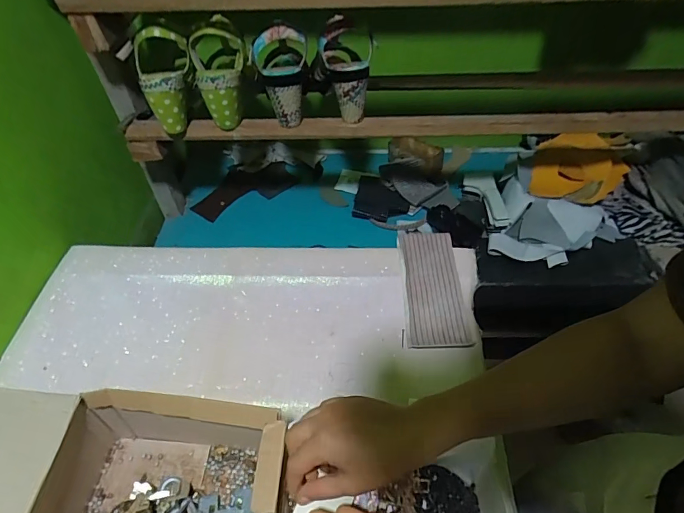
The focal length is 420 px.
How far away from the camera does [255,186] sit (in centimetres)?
93.8

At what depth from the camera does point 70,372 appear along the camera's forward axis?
1.700 feet

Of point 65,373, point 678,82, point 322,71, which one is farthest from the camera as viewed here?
point 678,82

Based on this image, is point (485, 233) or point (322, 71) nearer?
point (322, 71)

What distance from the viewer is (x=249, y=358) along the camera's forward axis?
534mm

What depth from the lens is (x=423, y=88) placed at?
2.523 feet

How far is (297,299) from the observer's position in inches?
22.80

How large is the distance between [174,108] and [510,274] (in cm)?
62.0

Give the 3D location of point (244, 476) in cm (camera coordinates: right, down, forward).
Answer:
(-10.1, 22.9, 43.4)

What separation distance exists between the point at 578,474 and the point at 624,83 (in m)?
0.73

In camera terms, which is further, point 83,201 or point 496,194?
point 496,194

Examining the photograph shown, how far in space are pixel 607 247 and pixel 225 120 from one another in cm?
70.7

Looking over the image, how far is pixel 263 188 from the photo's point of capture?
93.5 cm

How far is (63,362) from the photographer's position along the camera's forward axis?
525 millimetres

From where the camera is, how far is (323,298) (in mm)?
580

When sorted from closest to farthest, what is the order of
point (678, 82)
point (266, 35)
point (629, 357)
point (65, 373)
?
point (629, 357) < point (65, 373) < point (266, 35) < point (678, 82)

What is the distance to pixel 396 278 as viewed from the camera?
590 millimetres

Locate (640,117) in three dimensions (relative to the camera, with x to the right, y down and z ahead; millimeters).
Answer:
(461, -215, 645)

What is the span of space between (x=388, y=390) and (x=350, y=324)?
100 millimetres

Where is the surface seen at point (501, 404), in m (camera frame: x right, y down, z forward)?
(0.124, 0.116, 0.326)

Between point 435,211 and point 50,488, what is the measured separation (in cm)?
70.8

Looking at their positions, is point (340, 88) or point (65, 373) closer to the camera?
point (65, 373)

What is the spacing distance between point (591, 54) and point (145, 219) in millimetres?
951
